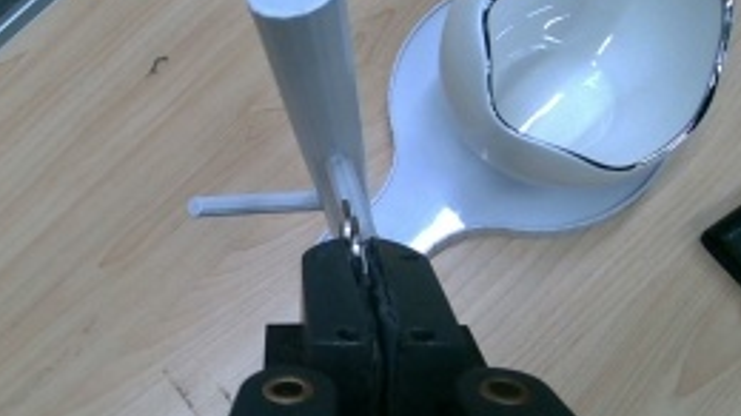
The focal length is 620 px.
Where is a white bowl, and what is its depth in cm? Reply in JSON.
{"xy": [588, 24], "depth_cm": 35.2}
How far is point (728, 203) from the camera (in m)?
0.35
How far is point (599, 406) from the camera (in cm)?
33.4
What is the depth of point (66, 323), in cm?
38.7
